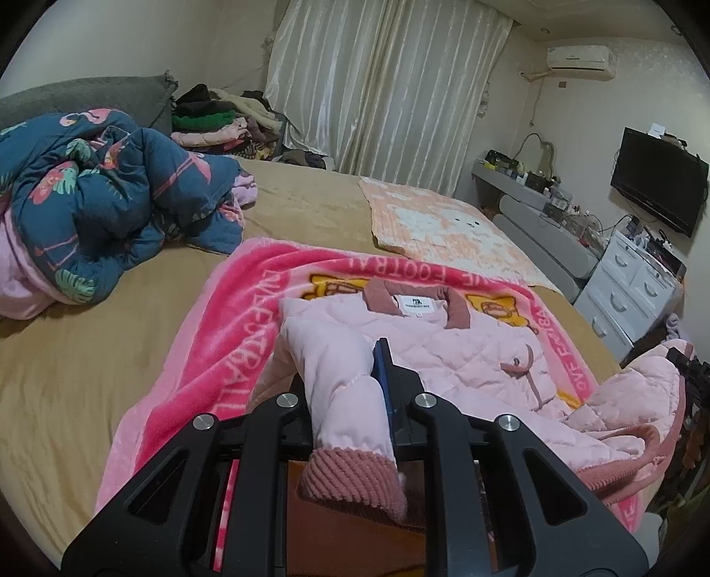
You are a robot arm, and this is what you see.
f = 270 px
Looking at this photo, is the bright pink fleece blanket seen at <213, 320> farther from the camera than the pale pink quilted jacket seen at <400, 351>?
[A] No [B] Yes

B

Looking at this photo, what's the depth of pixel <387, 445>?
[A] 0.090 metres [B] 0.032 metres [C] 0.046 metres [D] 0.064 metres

D

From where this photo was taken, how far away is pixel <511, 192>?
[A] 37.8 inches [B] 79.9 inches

B

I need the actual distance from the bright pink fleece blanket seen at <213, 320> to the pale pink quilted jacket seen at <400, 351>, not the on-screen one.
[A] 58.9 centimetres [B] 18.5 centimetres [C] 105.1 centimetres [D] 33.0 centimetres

D

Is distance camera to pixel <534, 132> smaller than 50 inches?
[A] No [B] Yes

A

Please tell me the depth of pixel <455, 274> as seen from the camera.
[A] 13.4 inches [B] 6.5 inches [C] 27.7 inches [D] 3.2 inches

C

